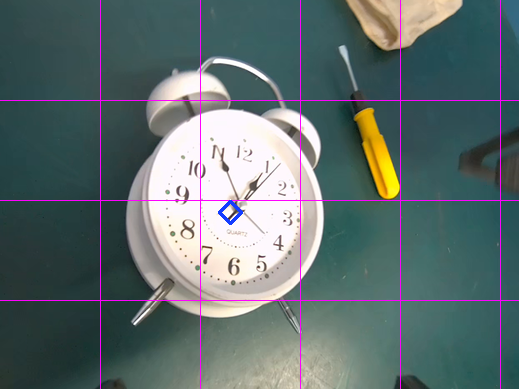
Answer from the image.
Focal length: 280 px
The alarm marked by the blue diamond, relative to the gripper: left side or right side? My answer: left.
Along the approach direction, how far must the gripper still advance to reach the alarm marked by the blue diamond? Roughly 7 cm ahead of the tips.
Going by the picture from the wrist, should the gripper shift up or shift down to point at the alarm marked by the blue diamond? The answer is up.
